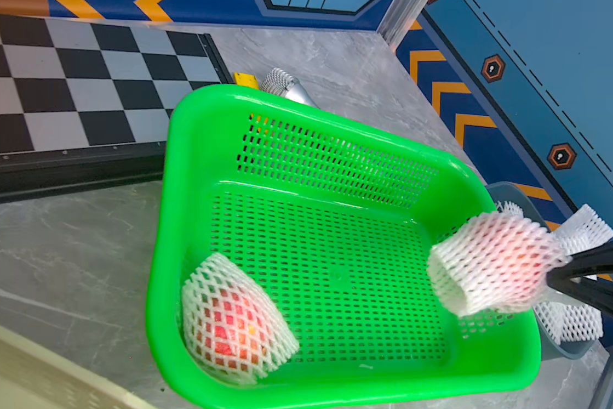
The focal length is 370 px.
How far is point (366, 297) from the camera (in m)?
0.42
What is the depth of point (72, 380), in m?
0.20
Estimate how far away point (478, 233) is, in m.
0.29
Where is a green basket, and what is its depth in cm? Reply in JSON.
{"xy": [320, 199], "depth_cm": 45.4}
